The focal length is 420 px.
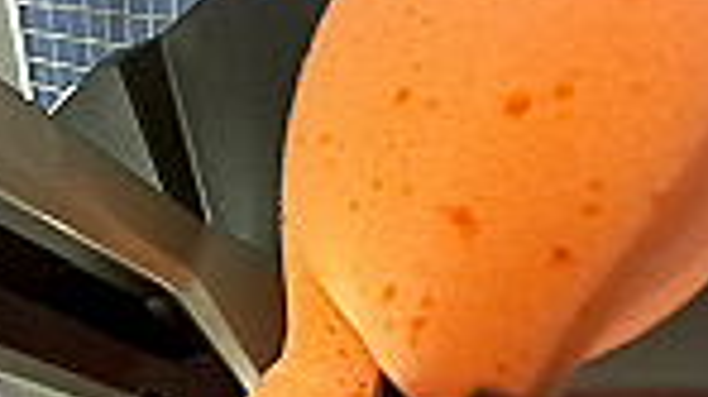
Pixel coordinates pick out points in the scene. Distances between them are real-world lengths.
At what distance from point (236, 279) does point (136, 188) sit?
57 millimetres

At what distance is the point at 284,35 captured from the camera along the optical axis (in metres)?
0.315

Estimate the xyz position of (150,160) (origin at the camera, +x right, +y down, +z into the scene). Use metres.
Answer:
(-0.175, -0.033, 0.357)

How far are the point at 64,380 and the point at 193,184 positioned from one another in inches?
9.53

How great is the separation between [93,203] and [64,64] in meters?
0.851

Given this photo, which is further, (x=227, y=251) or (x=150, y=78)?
(x=150, y=78)

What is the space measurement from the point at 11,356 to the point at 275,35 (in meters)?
0.261

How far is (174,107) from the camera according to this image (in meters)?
0.378

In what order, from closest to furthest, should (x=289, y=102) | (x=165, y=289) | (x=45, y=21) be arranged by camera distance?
1. (x=165, y=289)
2. (x=289, y=102)
3. (x=45, y=21)

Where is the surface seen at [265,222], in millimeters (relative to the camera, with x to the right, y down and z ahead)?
(-74, 20, 351)

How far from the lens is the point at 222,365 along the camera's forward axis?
0.619 ft

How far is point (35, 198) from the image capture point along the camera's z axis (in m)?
0.134

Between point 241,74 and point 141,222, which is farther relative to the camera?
point 241,74

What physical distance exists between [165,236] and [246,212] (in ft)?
0.621

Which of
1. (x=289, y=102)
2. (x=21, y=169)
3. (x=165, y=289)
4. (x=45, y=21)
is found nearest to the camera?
(x=21, y=169)

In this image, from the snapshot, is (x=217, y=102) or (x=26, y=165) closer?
(x=26, y=165)

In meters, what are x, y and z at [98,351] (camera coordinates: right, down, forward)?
(-0.097, 0.058, 0.158)

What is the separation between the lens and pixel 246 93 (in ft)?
1.117

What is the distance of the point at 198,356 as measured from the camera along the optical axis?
189 mm

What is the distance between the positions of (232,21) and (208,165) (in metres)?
0.123

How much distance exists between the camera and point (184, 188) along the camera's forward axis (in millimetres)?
368

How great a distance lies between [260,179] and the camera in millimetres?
346

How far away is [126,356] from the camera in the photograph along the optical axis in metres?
0.166
